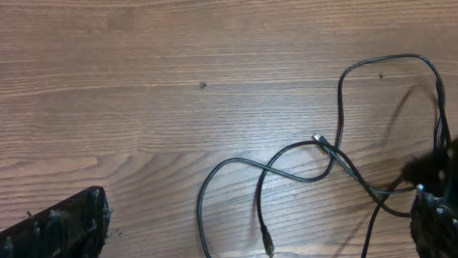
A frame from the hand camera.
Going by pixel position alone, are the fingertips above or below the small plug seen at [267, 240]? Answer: above
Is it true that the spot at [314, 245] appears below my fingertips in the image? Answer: yes
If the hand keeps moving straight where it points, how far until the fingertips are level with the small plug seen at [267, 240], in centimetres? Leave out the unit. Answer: 19.2
